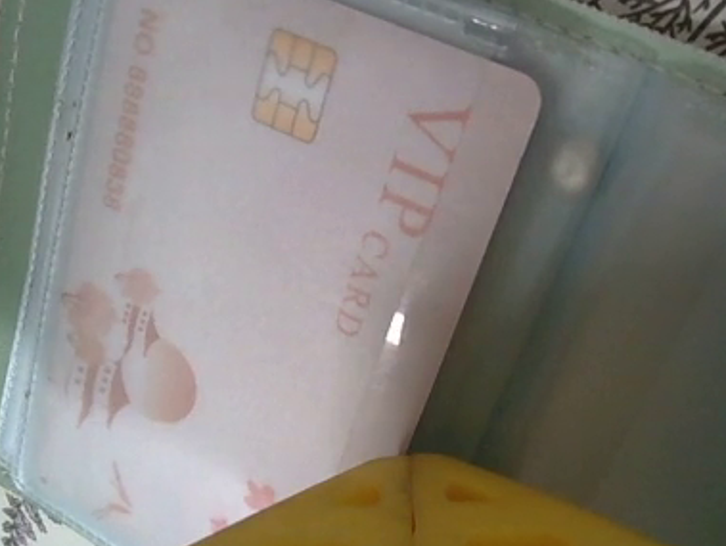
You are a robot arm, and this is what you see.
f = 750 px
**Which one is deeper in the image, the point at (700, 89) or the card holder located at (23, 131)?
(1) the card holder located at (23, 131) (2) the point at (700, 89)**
(1) the card holder located at (23, 131)

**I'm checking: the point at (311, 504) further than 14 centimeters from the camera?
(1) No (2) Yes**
(1) No

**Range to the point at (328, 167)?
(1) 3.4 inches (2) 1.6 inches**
(1) 3.4 inches

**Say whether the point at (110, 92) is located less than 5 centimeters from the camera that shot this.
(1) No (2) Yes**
(1) No

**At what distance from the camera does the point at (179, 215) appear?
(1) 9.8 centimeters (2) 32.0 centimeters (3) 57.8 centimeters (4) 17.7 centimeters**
(1) 9.8 centimeters

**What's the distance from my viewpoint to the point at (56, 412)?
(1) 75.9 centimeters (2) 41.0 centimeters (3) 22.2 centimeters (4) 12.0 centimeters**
(4) 12.0 centimeters

